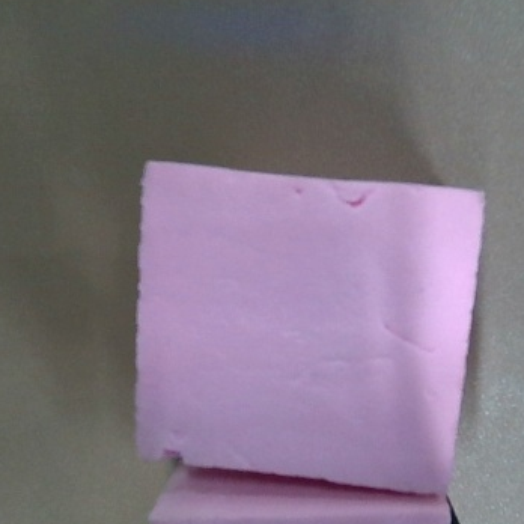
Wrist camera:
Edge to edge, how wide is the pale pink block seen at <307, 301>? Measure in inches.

2.5 in.

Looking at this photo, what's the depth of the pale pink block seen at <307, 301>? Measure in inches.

4.3 in.

